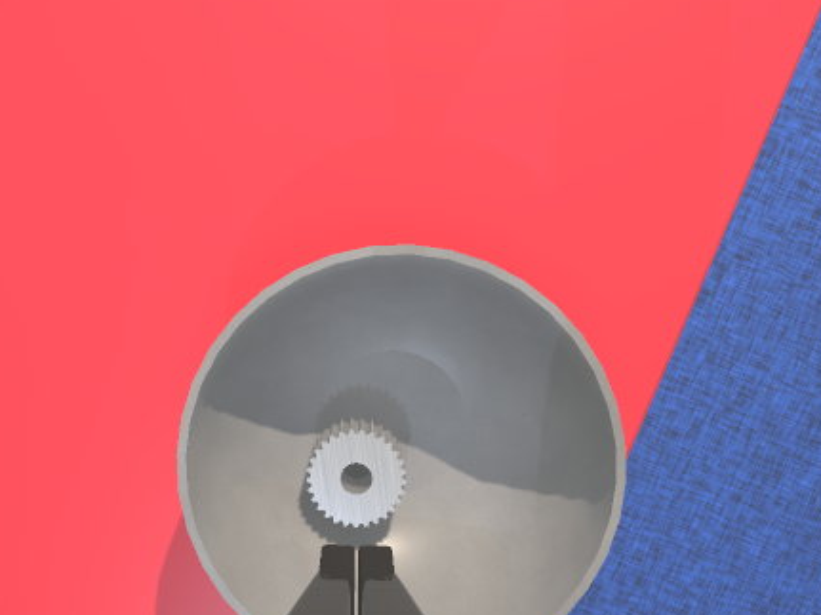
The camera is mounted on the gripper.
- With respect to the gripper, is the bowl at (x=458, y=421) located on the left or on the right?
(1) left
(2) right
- (2) right
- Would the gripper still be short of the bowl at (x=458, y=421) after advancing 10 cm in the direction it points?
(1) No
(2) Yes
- (2) Yes
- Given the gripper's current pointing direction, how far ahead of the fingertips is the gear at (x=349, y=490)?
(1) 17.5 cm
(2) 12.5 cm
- (2) 12.5 cm
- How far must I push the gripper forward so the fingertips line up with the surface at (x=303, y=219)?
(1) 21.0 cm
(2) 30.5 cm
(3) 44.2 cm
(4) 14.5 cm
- (4) 14.5 cm
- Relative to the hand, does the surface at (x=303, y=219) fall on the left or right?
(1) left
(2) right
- (1) left
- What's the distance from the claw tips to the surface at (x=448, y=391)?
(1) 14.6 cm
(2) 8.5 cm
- (1) 14.6 cm
